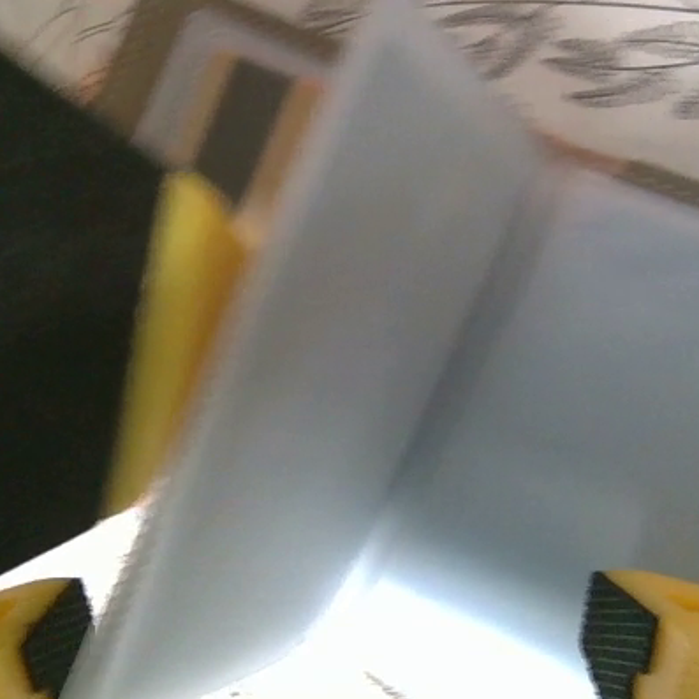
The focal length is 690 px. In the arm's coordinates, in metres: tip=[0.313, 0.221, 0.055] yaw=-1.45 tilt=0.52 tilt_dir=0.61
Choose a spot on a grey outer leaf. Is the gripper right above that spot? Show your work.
Grey outer leaf: pixel (641, 88)
Where the gripper would land: (394, 529)
Offset right in the picture ≈ 0.046 m
Offset up in the picture ≈ 0.081 m
Picture right, in the arm's axes = (cos(yaw), sin(yaw)) = (cos(-1.45), sin(-1.45)) = (0.121, -0.993)
Picture up, in the arm's axes = (-sin(yaw), cos(yaw)) = (0.993, 0.121)
Move = offset right × picture right + offset up × picture up = 0.046 × (0.121, -0.993) + 0.081 × (0.993, 0.121) = (0.086, -0.036) m
Goal = tip + move = (0.313, 0.221) + (0.086, -0.036) = (0.399, 0.185) m
Distance to move = √(0.086² + (-0.036)²) = 0.093 m
Lined up (within 0.02 m)? 0.093 ≥ 0.02, so no
